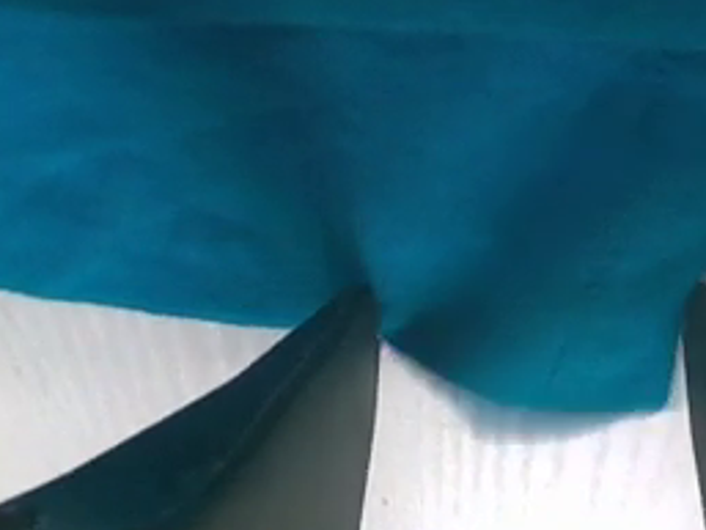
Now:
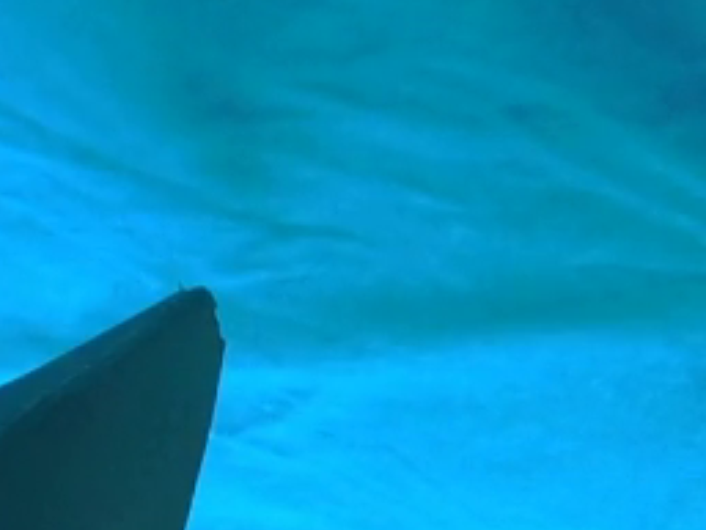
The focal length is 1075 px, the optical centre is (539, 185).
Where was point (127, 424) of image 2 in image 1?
on the gripper
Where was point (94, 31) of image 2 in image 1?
out of view
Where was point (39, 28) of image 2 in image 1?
out of view
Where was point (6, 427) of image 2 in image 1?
on the gripper
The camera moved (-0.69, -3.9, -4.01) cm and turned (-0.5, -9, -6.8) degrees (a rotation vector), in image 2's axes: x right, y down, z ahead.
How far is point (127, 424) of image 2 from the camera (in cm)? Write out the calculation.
Same point in image 1: it moves with the camera, so can't triangulate
Estimated depth: about 11.6 cm
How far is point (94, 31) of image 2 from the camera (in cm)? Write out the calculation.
Same point in image 1: out of view, so can't triangulate
Estimated depth: about 13.7 cm
